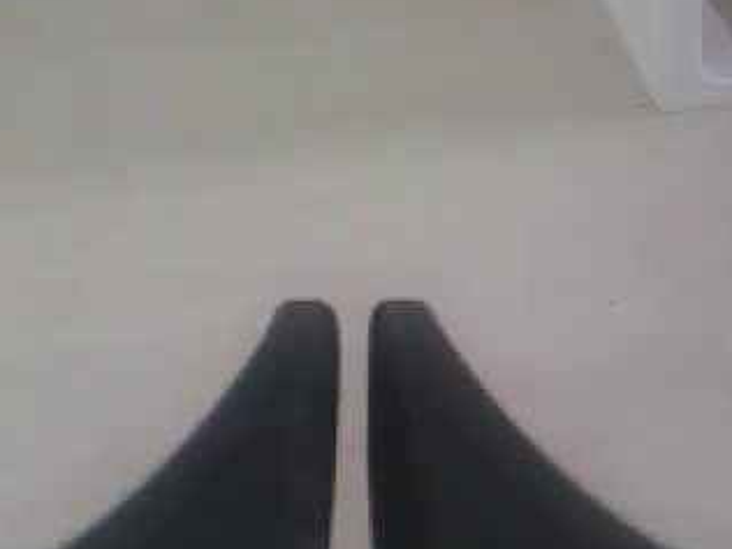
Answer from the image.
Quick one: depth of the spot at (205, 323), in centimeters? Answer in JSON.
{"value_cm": 42.0}
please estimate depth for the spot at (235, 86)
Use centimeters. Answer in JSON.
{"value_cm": 54.5}
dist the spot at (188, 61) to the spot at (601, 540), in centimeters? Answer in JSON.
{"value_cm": 52.2}
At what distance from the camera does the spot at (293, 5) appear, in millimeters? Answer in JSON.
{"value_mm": 603}
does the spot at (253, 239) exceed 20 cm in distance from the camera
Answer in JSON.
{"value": true}
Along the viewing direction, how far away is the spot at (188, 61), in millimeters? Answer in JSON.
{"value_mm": 571}
